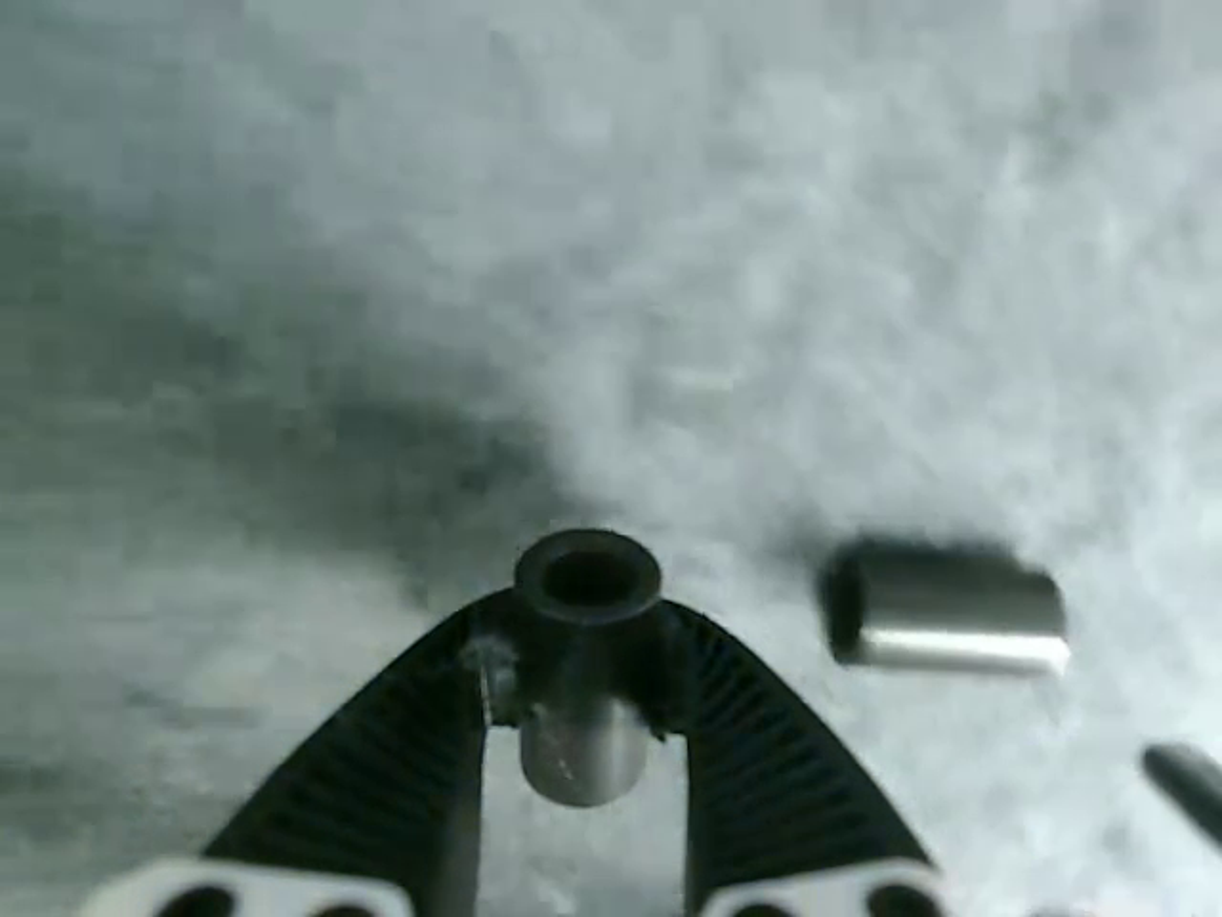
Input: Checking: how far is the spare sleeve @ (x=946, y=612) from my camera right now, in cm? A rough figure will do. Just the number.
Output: 13
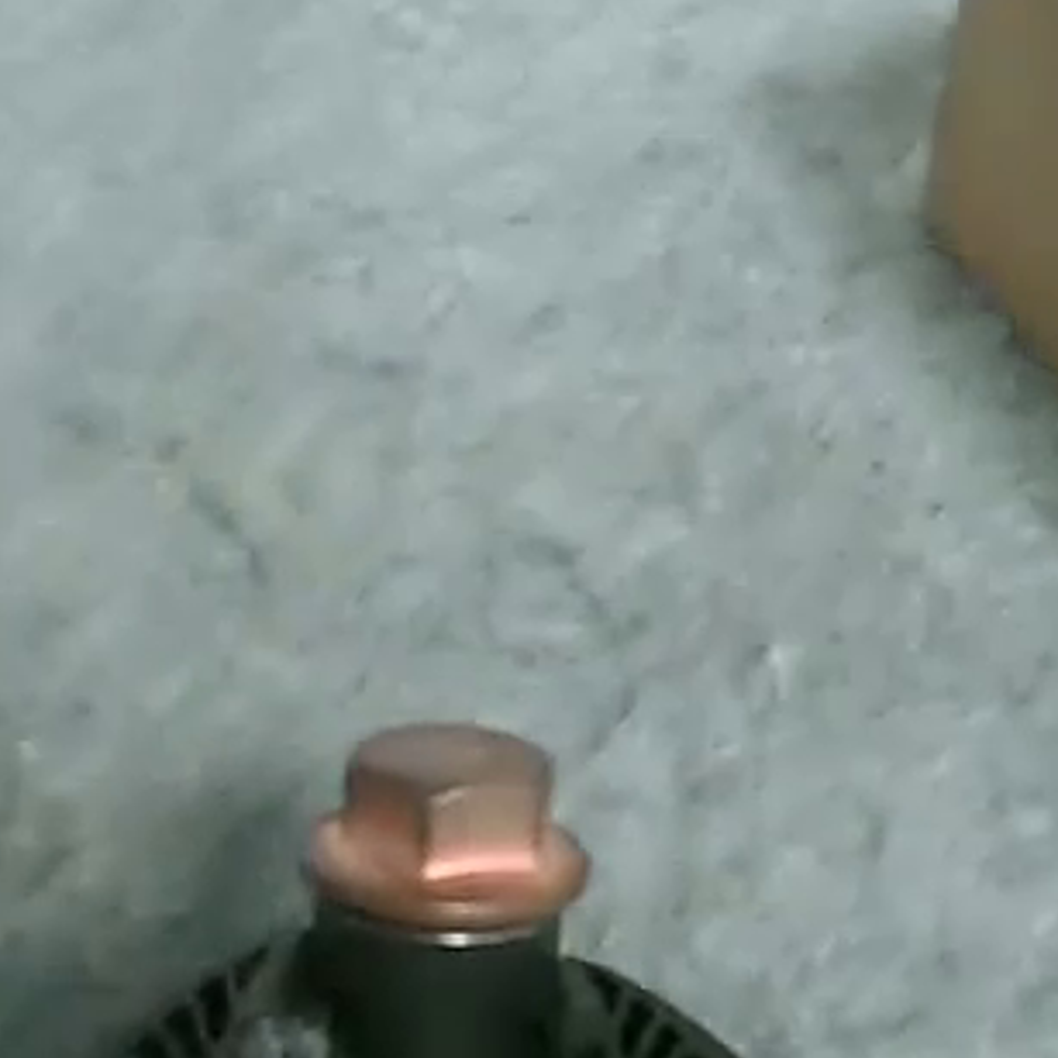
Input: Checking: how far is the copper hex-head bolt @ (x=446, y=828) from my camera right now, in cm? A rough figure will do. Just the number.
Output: 10
